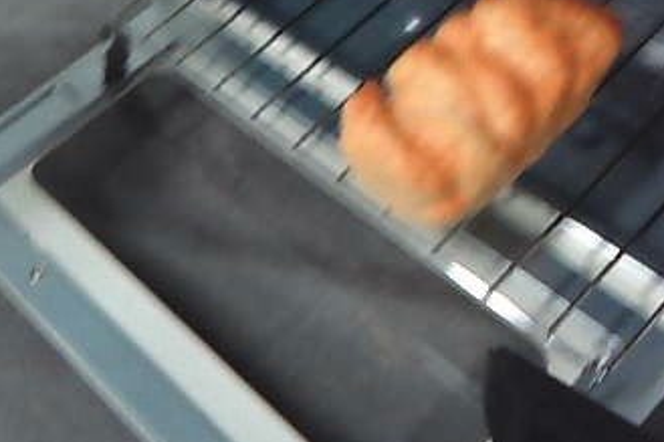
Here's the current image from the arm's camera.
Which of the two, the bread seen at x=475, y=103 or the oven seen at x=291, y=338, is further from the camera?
The oven.
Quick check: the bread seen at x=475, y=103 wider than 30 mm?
Yes.
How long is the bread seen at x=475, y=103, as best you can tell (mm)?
About 106 mm.
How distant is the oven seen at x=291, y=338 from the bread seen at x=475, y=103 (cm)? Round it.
About 14 cm.
